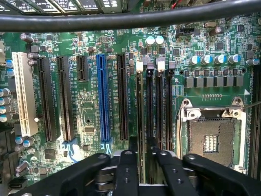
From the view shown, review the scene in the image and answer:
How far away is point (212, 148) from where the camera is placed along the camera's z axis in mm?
179

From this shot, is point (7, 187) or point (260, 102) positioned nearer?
point (260, 102)

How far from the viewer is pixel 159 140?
0.578 ft

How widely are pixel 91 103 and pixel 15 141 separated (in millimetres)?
95

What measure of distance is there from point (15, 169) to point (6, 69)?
0.361 feet

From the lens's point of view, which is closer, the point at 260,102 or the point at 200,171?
the point at 200,171

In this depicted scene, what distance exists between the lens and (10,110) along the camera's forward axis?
0.17 metres

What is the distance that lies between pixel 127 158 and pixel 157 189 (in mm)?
33

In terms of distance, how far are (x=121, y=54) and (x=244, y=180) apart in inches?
5.30

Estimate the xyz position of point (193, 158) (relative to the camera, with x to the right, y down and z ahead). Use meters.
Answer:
(0.041, 0.037, 0.102)

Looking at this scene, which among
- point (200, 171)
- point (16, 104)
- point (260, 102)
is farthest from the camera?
point (16, 104)

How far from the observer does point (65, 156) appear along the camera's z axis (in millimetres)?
183

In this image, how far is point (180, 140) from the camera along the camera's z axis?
178mm

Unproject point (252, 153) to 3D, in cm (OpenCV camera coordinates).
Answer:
(13.7, 5.9, 17.7)

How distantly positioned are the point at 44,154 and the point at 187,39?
0.20 meters

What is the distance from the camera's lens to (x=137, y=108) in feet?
0.57

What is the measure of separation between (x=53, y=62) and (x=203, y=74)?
6.36 inches

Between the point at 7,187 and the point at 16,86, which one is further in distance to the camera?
the point at 7,187

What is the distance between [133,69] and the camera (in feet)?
0.56

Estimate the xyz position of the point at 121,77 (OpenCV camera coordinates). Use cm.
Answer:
(-0.9, -2.3, 16.6)

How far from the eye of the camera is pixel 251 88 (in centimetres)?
17.2

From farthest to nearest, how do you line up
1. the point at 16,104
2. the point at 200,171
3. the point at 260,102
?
the point at 16,104
the point at 260,102
the point at 200,171

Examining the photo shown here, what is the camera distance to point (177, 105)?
0.17 m
